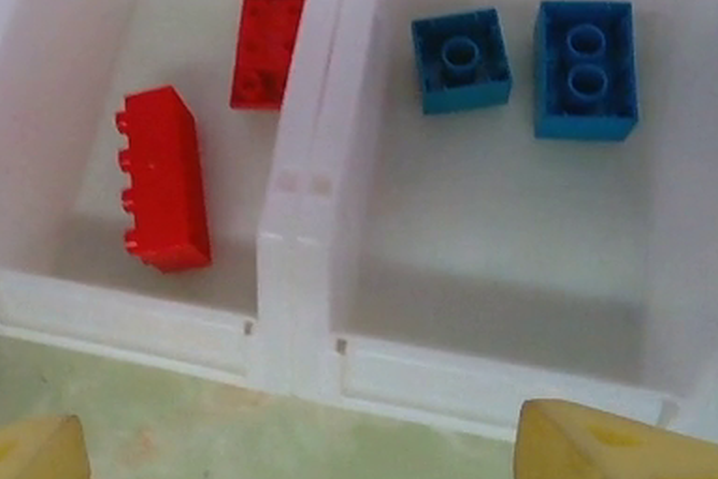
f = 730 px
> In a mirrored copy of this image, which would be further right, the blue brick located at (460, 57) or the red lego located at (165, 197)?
The red lego
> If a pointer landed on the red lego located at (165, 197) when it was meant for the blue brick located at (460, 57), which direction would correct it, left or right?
Right
